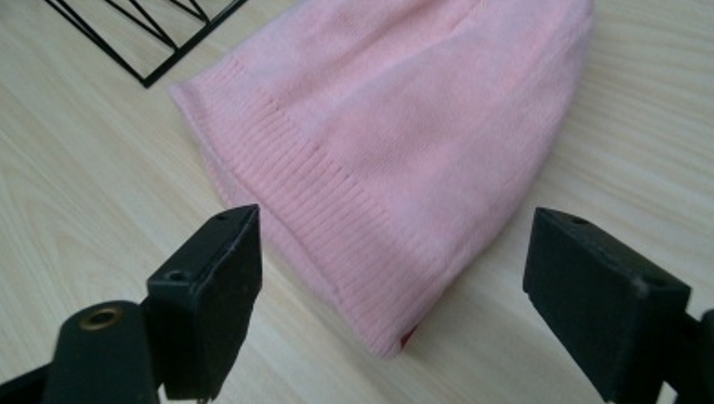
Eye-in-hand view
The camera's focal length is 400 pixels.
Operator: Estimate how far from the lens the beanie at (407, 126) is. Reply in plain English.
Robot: The z-distance from the camera to the beanie at (407, 126) is 19.0 centimeters.
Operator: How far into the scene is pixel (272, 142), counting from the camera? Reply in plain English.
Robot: As far as I can tell, pixel (272, 142) is 19.9 centimeters from the camera.
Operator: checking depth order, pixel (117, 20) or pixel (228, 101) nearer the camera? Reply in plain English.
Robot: Of pixel (117, 20) and pixel (228, 101), the shallower in depth is pixel (228, 101).
